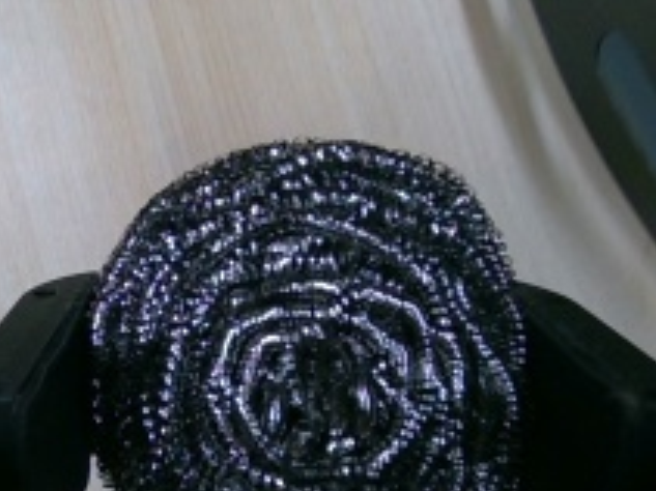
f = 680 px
### Please report the distance between the lens and the surface at [548, 32]. (in meters)
0.168 meters

### Is it the case that the surface at [256, 365] lies farther from the camera than the surface at [539, 181]?
no

### Need depth of the surface at [486, 166] from the camera. (in meters)
0.165 meters

### From where this photo was taken, how far away is the surface at [88, 191]? (in meters)
0.154 meters

### Say whether the surface at [250, 125] is located less than 0.11 meters from the camera that shot this.
no

